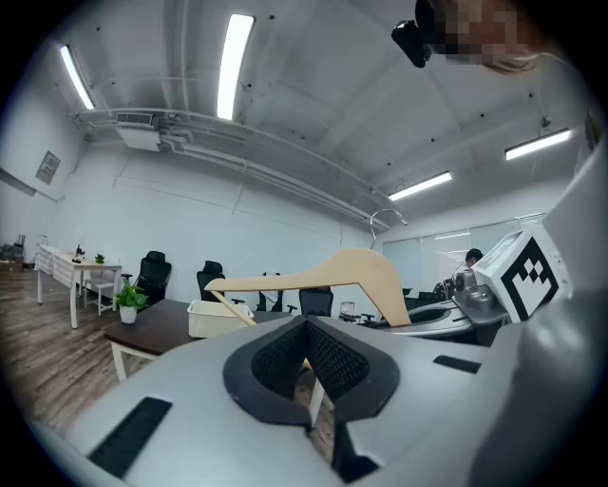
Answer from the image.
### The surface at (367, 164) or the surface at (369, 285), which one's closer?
surface at (369, 285)

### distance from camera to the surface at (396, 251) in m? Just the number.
3.32

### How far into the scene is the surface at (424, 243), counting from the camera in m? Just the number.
2.75

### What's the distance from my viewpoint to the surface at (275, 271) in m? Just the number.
2.62

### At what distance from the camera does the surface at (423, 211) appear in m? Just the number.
2.87

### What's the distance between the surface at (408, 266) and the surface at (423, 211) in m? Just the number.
1.40

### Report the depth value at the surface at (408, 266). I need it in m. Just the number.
2.98

